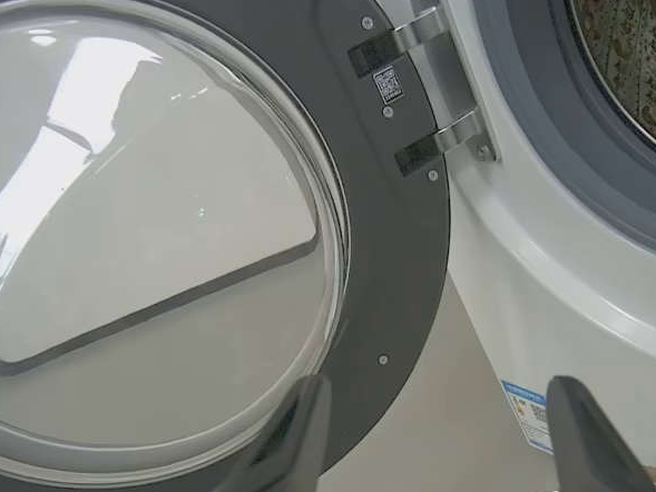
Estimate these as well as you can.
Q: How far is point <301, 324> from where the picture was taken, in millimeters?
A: I'd say 404 millimeters.
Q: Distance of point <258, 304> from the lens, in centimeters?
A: Maybe 39.3 centimeters.
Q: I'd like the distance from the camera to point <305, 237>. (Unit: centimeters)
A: Maybe 38.8 centimeters.
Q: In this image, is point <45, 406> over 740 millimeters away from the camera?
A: No
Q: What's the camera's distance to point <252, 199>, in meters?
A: I'd say 0.373 meters.
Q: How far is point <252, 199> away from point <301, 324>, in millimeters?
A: I'd say 97 millimeters.
